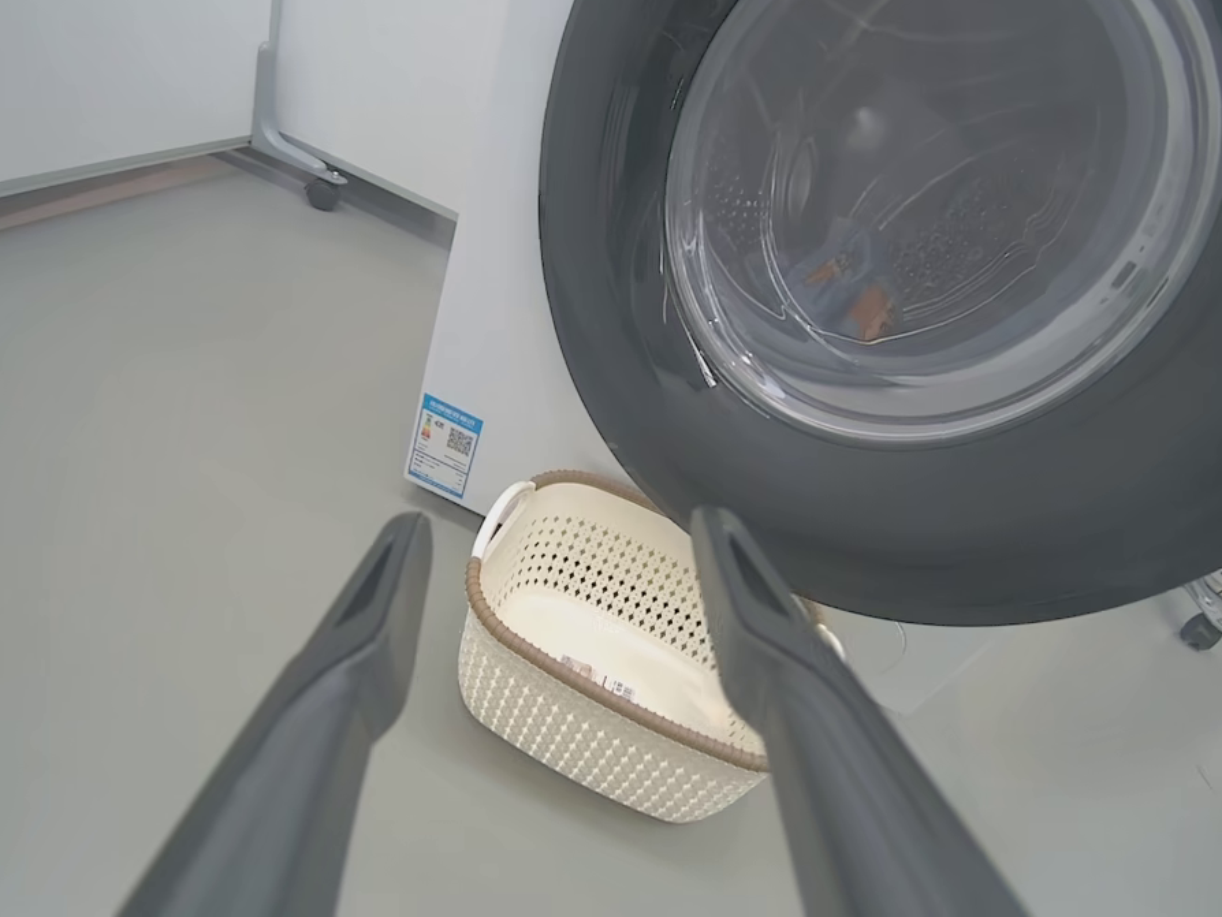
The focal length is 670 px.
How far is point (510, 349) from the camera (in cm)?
56.0
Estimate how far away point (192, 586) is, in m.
0.529
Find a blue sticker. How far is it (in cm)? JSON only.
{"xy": [447, 429], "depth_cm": 62.0}
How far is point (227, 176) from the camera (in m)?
1.194
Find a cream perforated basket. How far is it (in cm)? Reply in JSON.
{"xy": [611, 573], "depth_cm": 61.5}
